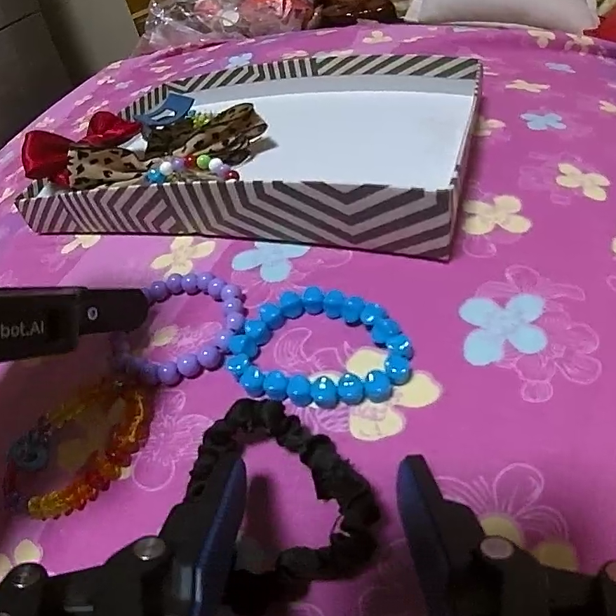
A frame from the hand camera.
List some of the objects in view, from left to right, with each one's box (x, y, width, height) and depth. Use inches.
- colorful bead bracelet: [3, 378, 149, 143]; 6.2 in
- striped box lid: [16, 55, 465, 205]; 6.7 in
- red hair bow: [21, 111, 120, 75]; 9.8 in
- purple bead bracelet: [112, 272, 135, 115]; 6.5 in
- colorful bead bracelet: [145, 154, 95, 30]; 10.2 in
- leopard print bow: [172, 103, 96, 60]; 10.6 in
- black scrunchie: [185, 399, 195, 217]; 4.4 in
- blue bead bracelet: [225, 286, 189, 122]; 5.7 in

